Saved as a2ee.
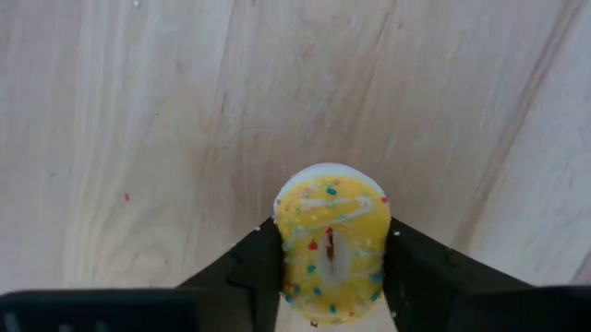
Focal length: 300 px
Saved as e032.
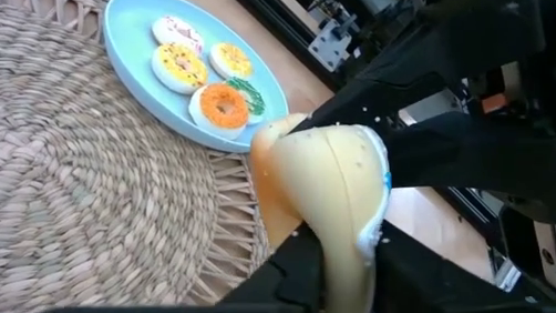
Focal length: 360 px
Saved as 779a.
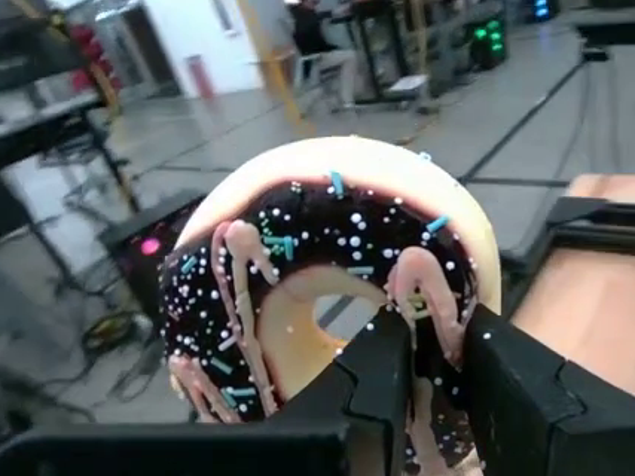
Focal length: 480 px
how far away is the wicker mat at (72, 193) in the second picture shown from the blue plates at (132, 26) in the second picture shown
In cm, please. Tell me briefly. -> Somewhere around 15.9 cm.
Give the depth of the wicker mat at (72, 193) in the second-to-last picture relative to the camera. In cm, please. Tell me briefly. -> It's 21.7 cm away.
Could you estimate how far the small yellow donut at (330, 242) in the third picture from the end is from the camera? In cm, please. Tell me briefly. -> 8.6 cm.
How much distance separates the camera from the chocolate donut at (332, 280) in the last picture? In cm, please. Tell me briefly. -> Depth: 9.7 cm.
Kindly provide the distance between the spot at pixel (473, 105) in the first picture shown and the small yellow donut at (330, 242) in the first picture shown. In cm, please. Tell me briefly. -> Around 6.5 cm, point to point.
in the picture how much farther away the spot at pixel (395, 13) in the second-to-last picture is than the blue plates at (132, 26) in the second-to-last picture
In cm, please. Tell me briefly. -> Roughly 15.2 cm.
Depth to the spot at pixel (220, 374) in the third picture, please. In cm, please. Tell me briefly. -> 11.1 cm.
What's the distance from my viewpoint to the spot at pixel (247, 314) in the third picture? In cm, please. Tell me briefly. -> Somewhere near 10.4 cm.
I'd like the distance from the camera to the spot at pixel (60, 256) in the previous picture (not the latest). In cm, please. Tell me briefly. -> 19.5 cm, roughly.
